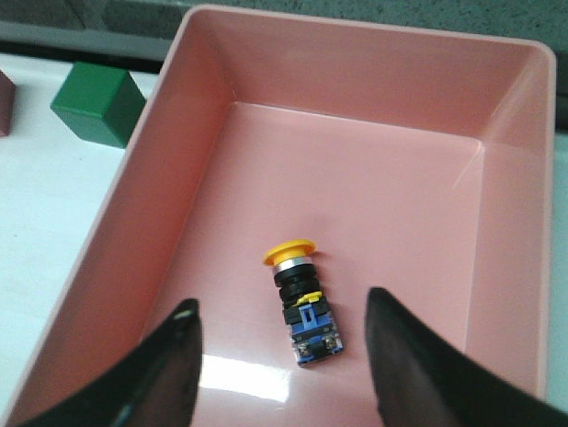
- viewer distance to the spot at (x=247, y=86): 14.7 in
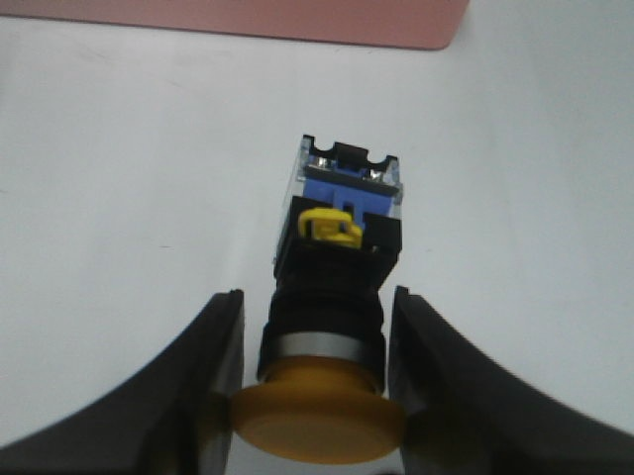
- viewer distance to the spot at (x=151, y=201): 8.7 in
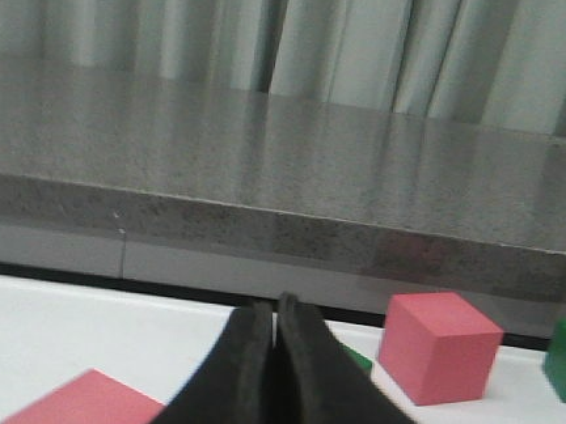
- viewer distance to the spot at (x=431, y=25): 44.1 in
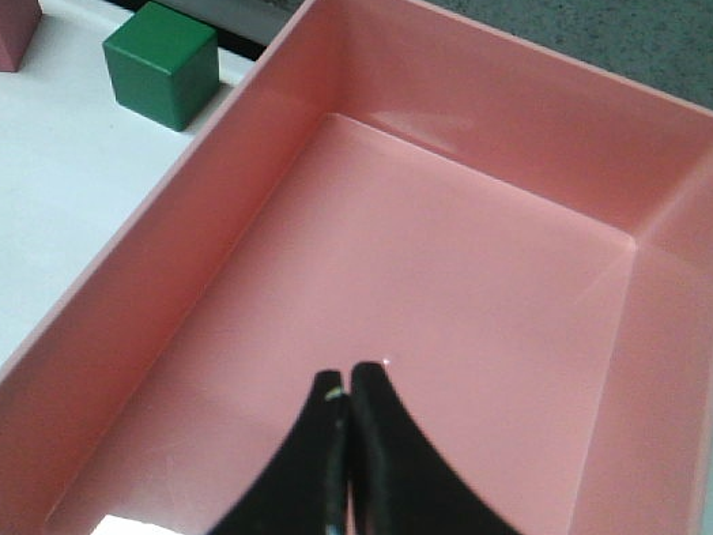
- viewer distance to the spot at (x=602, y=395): 14.4 in
